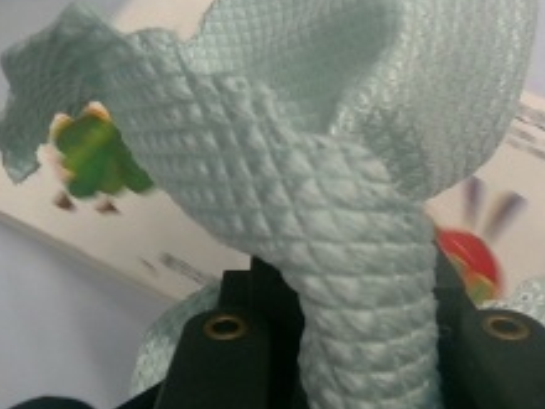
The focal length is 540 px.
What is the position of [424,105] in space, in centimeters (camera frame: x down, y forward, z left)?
(-1.6, 8.6, -2.5)

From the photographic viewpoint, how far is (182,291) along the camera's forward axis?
16.2 cm

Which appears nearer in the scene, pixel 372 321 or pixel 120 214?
pixel 372 321

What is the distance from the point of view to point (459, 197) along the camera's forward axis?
180 mm

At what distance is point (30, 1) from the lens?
237 millimetres

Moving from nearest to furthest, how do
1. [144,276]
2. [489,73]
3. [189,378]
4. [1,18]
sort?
[189,378]
[489,73]
[144,276]
[1,18]

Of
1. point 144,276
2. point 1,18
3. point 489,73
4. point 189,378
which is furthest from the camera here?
point 1,18

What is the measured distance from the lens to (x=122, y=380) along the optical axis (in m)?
0.16

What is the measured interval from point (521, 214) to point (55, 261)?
157 millimetres

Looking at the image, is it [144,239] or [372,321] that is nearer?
[372,321]

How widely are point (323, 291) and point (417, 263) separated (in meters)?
0.01

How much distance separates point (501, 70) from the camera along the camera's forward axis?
0.09 meters

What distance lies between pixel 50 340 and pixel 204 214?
12.0 centimetres

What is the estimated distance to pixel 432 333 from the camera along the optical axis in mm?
70

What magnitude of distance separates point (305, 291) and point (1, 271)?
0.484 feet

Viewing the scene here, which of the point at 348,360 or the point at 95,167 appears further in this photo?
the point at 95,167

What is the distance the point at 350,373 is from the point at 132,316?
0.398 ft

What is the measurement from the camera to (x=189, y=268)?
0.541 feet

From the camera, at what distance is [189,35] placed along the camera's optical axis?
0.676ft

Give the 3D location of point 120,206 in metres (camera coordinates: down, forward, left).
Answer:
(0.001, 0.172, 0.048)

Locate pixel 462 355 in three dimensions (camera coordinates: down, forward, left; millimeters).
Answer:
(19, 67, -24)

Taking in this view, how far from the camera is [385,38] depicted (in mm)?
86
